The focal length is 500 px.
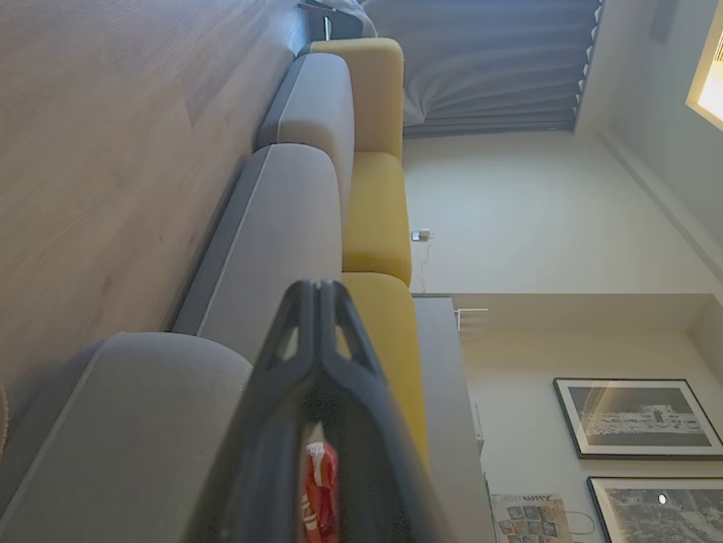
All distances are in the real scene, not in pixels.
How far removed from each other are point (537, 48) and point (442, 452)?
3422 mm

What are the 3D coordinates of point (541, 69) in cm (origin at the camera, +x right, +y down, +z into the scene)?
(148.0, -166.2, 403.8)

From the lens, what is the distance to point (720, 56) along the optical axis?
125.27 inches

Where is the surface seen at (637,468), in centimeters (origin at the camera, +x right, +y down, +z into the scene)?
(113.4, 81.1, 214.2)

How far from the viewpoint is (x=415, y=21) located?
3.644 metres

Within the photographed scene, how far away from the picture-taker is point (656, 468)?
2140mm

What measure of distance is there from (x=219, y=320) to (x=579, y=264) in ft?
7.602

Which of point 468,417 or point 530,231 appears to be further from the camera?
point 530,231

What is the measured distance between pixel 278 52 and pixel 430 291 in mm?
1446

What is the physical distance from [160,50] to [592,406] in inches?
90.41

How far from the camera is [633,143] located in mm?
3977

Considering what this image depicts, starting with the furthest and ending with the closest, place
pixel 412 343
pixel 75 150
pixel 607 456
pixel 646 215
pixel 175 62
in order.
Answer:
pixel 646 215
pixel 607 456
pixel 412 343
pixel 175 62
pixel 75 150

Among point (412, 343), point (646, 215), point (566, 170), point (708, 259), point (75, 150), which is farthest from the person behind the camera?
point (566, 170)

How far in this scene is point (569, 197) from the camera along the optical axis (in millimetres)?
3436

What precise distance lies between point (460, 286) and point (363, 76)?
1.376m

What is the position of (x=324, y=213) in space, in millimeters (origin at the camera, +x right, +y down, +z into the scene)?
(-114, -176, 1494)

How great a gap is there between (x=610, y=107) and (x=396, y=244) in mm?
3063

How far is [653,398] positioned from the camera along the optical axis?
2.428 meters

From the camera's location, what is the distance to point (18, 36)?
62.1 centimetres

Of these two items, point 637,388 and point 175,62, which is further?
point 637,388

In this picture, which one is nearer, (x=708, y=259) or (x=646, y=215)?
(x=708, y=259)

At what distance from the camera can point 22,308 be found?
65.1cm

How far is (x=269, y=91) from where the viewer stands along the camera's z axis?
7.298ft
